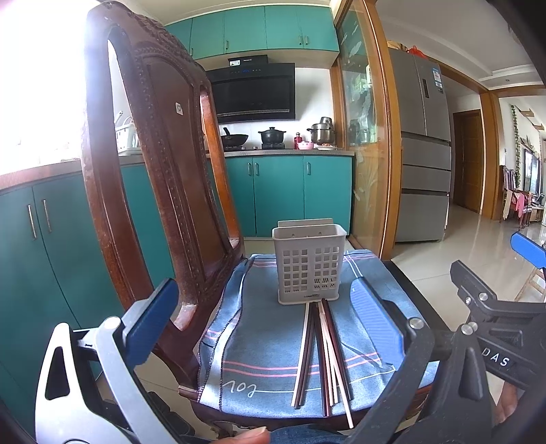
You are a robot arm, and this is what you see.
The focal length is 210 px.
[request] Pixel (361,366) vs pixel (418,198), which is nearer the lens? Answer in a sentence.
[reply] That would be pixel (361,366).
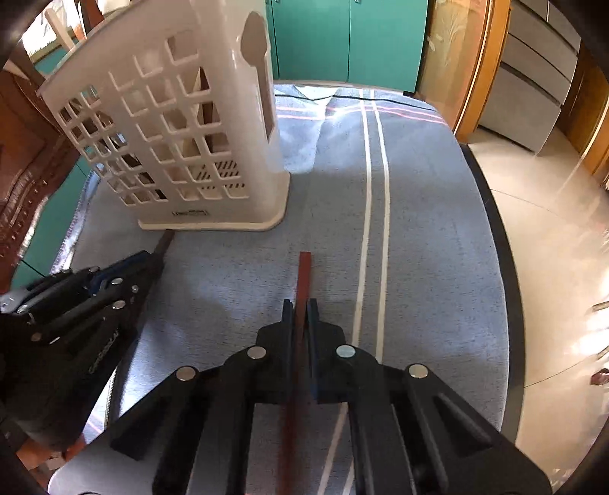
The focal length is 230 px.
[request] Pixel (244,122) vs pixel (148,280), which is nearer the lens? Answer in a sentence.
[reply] That would be pixel (244,122).
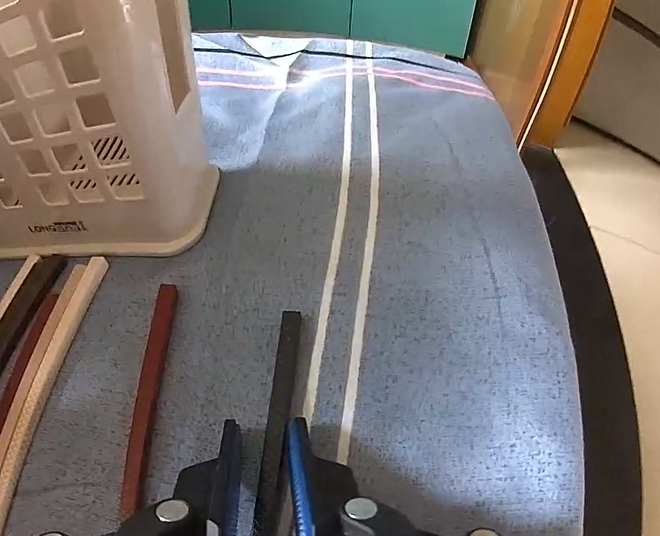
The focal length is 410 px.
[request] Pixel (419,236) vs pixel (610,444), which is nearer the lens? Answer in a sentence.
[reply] That would be pixel (419,236).
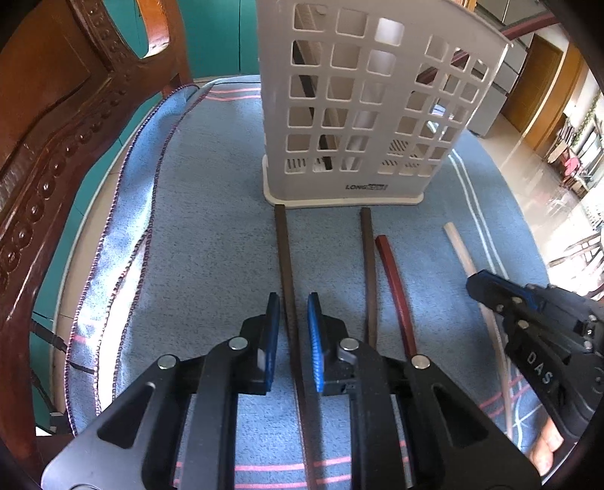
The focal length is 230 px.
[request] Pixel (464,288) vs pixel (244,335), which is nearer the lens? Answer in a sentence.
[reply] That would be pixel (244,335).
